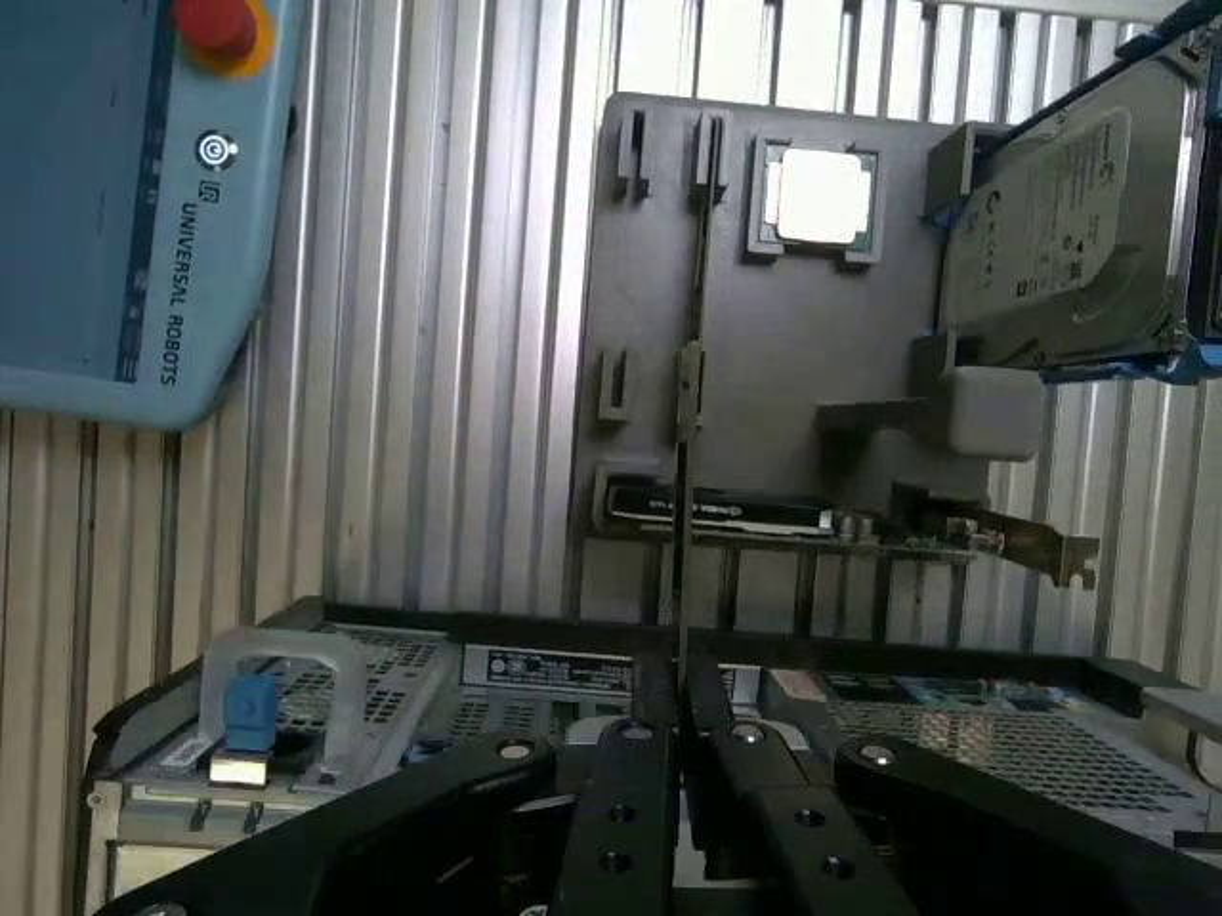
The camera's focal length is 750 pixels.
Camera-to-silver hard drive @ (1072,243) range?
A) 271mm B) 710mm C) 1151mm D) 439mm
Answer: A)
